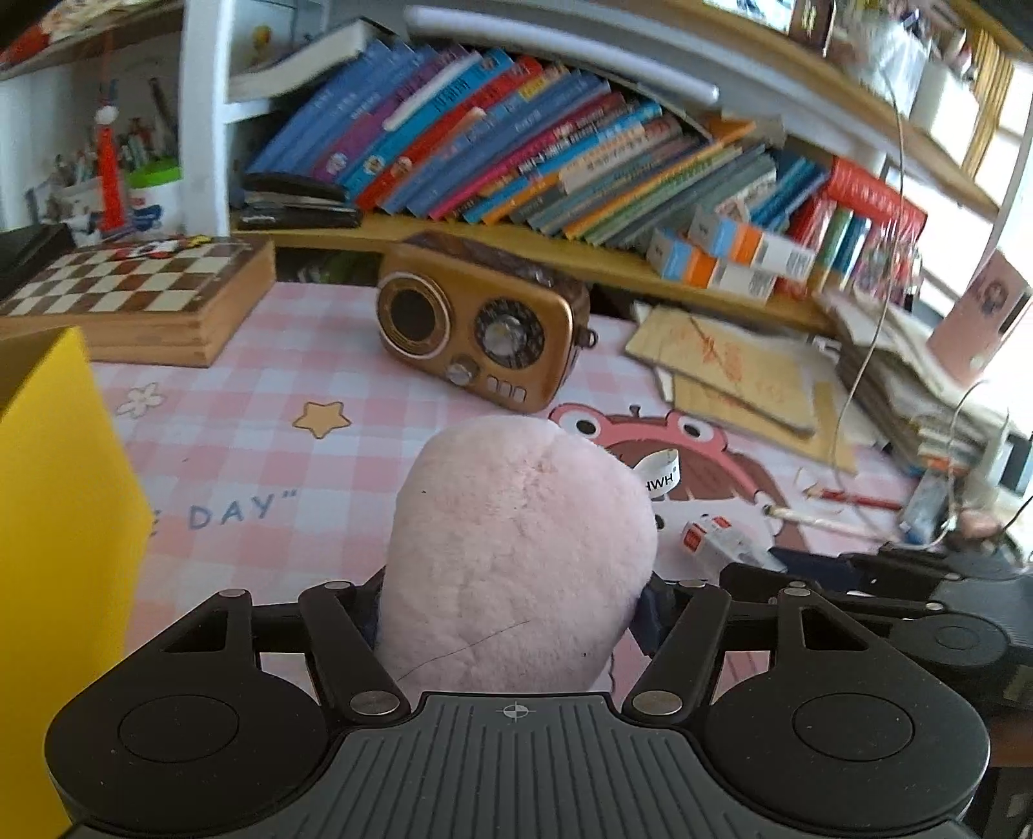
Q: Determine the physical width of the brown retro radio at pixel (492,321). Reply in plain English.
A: It's about 91 mm across.
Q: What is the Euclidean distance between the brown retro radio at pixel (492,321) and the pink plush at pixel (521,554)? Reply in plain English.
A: The distance is about 201 mm.
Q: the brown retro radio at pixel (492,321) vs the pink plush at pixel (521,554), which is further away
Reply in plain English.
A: It's the brown retro radio.
